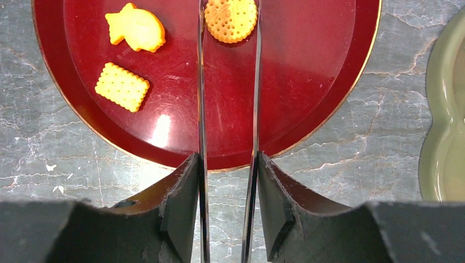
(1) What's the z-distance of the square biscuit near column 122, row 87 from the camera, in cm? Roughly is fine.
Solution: 22cm.
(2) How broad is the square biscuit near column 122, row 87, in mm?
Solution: 32mm.
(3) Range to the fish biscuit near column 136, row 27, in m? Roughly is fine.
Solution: 0.21m.
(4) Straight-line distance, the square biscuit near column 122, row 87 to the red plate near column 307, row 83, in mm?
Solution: 176mm.
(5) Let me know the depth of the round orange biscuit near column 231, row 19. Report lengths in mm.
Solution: 209mm.
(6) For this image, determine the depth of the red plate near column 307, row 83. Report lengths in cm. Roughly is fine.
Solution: 22cm.
